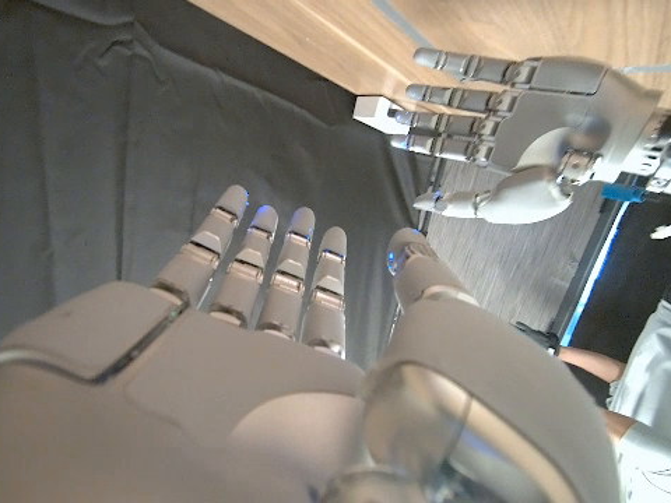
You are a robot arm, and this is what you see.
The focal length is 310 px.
1. Locate the black curtain and estimate the distance from the camera (cm).
[56, 126], 36.4 cm
2. Estimate the camera's range to the point at [155, 53].
42.3 cm.
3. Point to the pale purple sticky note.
This image doesn't seem to have a pale purple sticky note in it.
